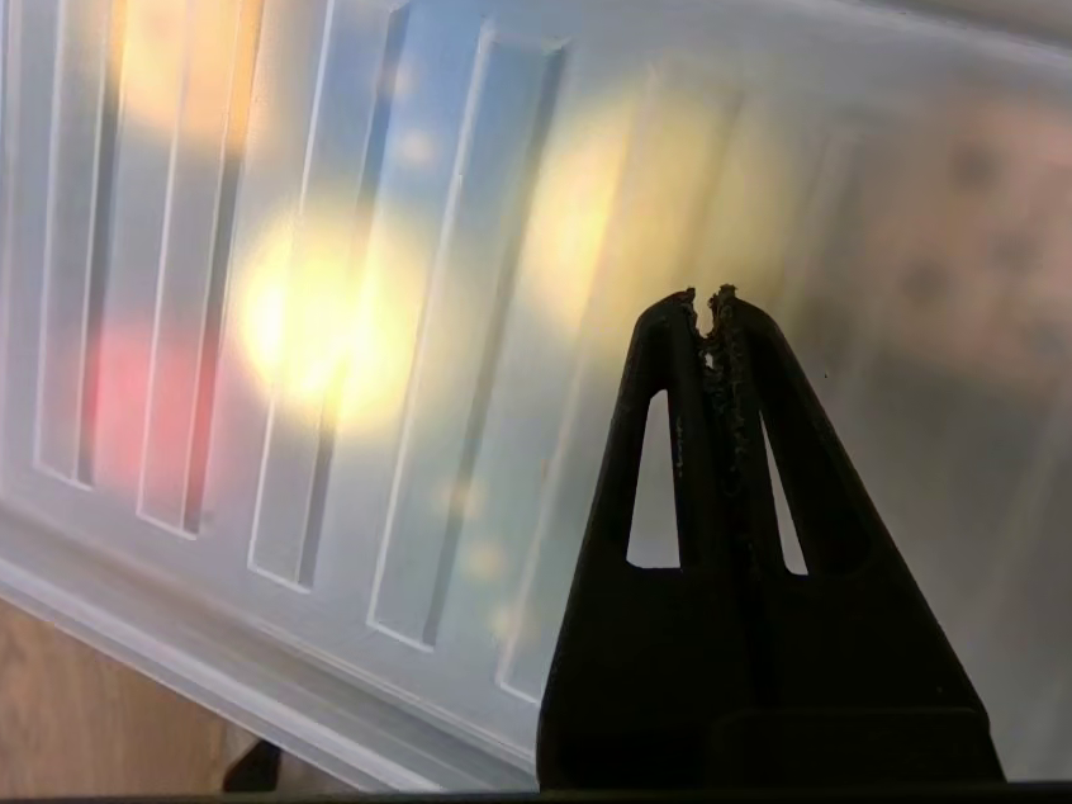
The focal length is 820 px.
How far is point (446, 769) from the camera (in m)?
0.175
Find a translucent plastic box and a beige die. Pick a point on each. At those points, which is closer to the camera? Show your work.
Translucent plastic box: at (332, 140), depth: about 15.9 cm
Beige die: at (1030, 209), depth: about 13.0 cm
Comparison: 13.0 < 15.9
Answer: beige die
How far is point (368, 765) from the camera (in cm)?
17.5
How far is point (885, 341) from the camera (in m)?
0.140
